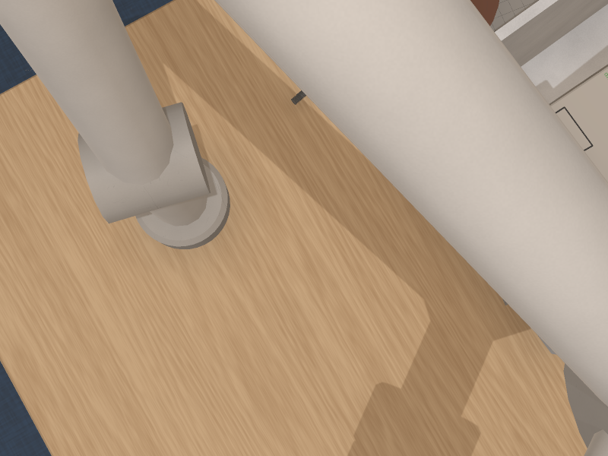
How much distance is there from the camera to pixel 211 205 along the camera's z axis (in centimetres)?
55.7

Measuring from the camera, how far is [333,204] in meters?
0.59

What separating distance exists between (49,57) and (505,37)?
8.84 inches

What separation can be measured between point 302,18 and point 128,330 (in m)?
0.47

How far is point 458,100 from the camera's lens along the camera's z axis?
6.28 inches

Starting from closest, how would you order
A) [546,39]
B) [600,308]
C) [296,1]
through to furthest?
[296,1] → [600,308] → [546,39]

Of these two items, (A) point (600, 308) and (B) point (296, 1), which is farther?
(A) point (600, 308)

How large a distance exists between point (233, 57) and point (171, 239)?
159 mm

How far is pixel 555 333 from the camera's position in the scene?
0.20m

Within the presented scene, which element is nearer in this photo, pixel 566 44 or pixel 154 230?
pixel 154 230

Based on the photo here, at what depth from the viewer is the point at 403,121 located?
0.528 feet

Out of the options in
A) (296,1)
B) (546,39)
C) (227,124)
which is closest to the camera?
(296,1)

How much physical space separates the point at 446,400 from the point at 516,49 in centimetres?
26.8

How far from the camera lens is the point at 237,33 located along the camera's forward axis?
60.8 cm

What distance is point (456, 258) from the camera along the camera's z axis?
59.3 centimetres

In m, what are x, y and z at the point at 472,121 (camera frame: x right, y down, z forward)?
(0.036, -0.023, 0.162)

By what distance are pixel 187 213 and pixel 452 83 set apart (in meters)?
0.37

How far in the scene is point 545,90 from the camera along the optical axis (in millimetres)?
607

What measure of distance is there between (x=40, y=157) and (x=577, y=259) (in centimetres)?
49.5

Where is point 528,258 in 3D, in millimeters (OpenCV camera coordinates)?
(54, 7, 184)

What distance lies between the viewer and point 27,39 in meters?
0.27

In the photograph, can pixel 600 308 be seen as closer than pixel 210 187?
Yes

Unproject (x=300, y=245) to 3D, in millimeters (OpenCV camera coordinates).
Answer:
(-3, 14, 591)
